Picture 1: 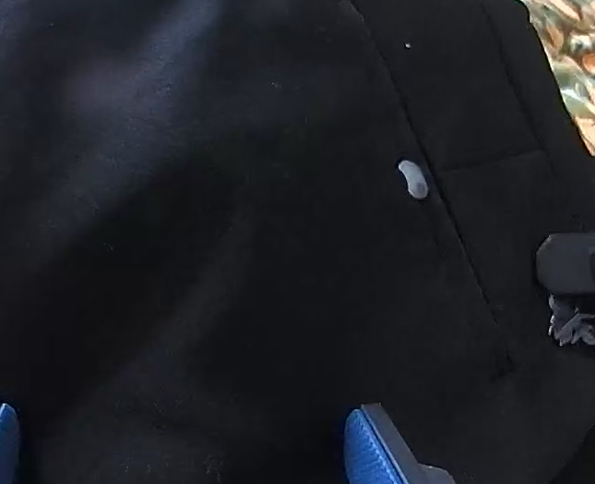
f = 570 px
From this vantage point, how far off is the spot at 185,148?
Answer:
roughly 139 mm
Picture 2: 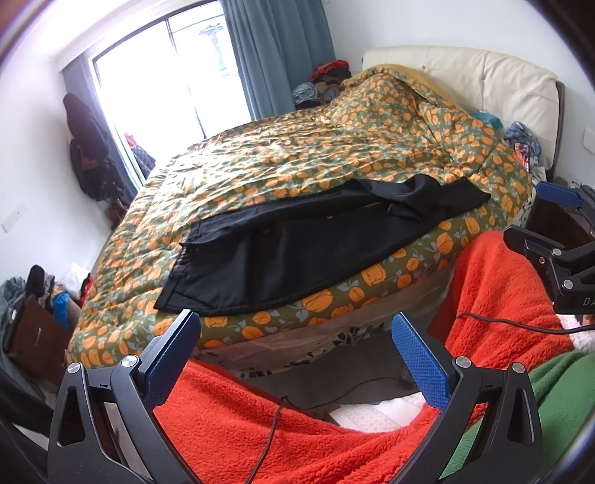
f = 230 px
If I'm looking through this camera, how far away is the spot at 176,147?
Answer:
roughly 2716 mm
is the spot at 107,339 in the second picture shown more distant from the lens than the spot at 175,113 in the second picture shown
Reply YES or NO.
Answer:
NO
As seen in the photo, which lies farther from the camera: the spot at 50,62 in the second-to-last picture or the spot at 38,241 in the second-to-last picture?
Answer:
the spot at 50,62 in the second-to-last picture
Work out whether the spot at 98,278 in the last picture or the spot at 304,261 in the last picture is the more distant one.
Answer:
the spot at 98,278 in the last picture
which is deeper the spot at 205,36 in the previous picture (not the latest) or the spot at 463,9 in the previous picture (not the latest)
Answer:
the spot at 463,9 in the previous picture (not the latest)
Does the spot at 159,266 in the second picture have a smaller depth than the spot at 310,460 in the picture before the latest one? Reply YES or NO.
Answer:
NO
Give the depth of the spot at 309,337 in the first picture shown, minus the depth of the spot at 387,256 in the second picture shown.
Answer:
-300 mm
